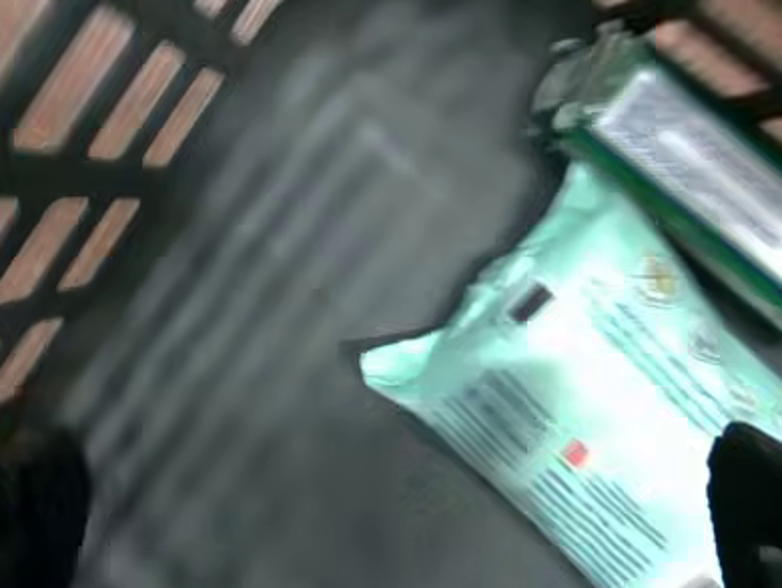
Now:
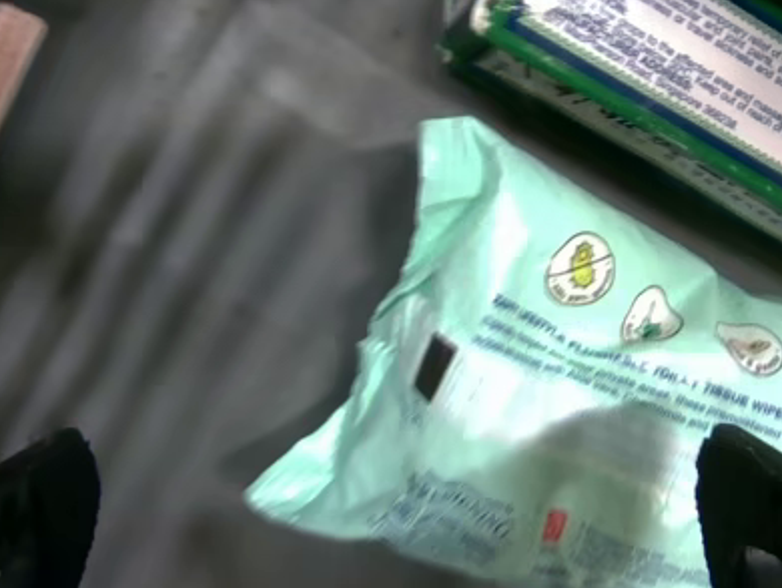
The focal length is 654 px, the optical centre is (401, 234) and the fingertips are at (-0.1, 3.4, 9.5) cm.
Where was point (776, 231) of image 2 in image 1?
[752, 302]
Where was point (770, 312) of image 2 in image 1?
[752, 363]
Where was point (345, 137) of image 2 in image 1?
[417, 175]
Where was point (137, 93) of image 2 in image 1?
[269, 127]
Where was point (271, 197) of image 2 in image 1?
[357, 210]
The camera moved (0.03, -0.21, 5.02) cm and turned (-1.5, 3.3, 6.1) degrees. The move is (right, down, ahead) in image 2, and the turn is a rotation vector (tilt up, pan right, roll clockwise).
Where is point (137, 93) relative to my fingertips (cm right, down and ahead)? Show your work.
In image 1: (269, 127)
Lens distortion: small
With the camera's turn undone = (269, 127) rotated by (1.5, -3.3, -6.1) degrees = (217, 125)
Disparity in x = 217 - 137 = 80 px
Pixels from centre = 217 - 401 = -184 px
Depth = (focal length * move right - pixels from centre * move ahead) / disparity = (654 * 0.03 - (-184) * 5.02) / 80 = (19.62 - (-923.68)) / 80 = 943.3 / 80 = 11.8 cm
Right of the camera = (x - centre x) * depth / focal length = (137 - 401) * 11.8 / 654 = -4.8 cm
Down from the camera = (y - centre y) * depth / focal length = (93 - 234) * 11.8 / 654 = -2.5 cm
From the fingertips = (right, down, depth) - fingertips = (-4.8, -2.5, 11.8) - (-0.1, 3.4, 9.5) = (-4.7, -5.9, 2.3) cm
Between the fingers? no
